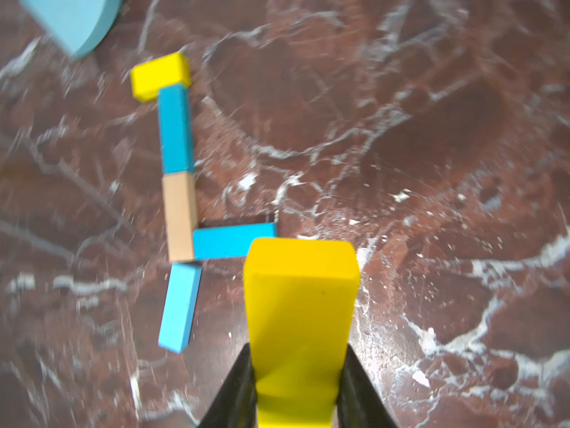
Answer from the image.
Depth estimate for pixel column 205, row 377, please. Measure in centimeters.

27.4 centimeters.

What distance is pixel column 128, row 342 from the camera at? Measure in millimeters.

299 millimeters.

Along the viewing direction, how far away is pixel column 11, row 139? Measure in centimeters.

34.8 centimeters.

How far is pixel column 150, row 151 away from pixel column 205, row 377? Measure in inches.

9.9 inches.

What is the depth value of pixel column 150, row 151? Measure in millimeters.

294 millimeters.

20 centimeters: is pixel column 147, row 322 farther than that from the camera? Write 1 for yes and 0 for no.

1

